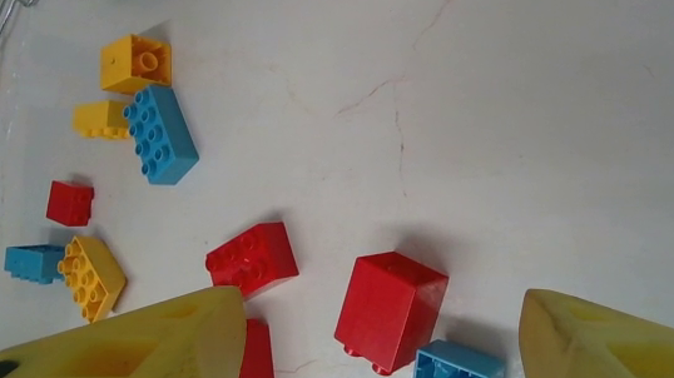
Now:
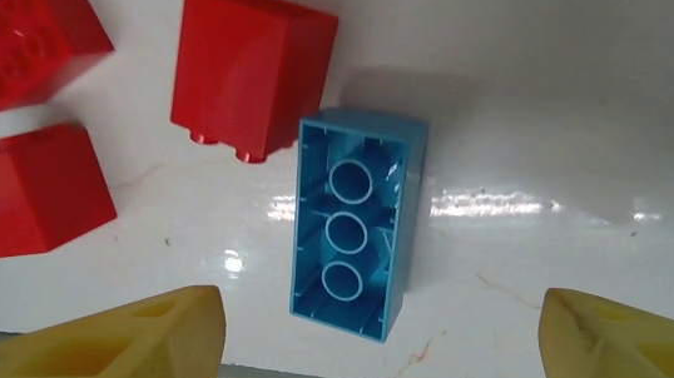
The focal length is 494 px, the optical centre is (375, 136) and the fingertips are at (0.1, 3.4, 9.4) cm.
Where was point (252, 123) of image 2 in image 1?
[386, 346]
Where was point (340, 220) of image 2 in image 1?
out of view
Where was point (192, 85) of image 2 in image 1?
[351, 316]
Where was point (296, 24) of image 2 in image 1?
[421, 280]
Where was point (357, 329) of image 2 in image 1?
out of view
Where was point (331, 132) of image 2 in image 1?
[437, 361]
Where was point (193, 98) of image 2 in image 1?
[351, 324]
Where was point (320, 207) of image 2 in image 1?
out of view
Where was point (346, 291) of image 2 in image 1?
out of view
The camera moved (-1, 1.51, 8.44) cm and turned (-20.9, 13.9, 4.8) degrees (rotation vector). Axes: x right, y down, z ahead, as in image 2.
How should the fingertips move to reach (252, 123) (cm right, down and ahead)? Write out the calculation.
In image 1: (386, 346)
Lens distortion: small, but there's too little parallax to triangulate reliably
Estimated depth ~ 13.0 cm
Right of the camera = (x - centre x) * depth / focal length = (252 - 375) * 13.0 / 494 = -3.2 cm
Down from the camera = (y - centre y) * depth / focal length = (123 - 136) * 13.0 / 494 = -0.3 cm
Offset = (right, down, depth) - fingertips = (-3.2, -0.3, 13.0) - (0.1, 3.4, 9.4) = (-3.3, -3.7, 3.6) cm
Would closing now pinch that exact spot? no
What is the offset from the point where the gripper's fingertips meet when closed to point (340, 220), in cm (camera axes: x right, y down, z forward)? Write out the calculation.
In image 1: out of view, so can't triangulate
Estimated depth ~ 14.5 cm
Right of the camera = (x - centre x) * depth / focal length = (340 - 375) * 14.5 / 494 = -1.0 cm
Down from the camera = (y - centre y) * depth / focal length = (220 - 136) * 14.5 / 494 = 2.5 cm
Offset = (right, down, depth) - fingertips = (-1.0, 2.5, 14.5) - (0.1, 3.4, 9.4) = (-1.1, -0.9, 5.1) cm
Would closing now pinch that exact spot? no
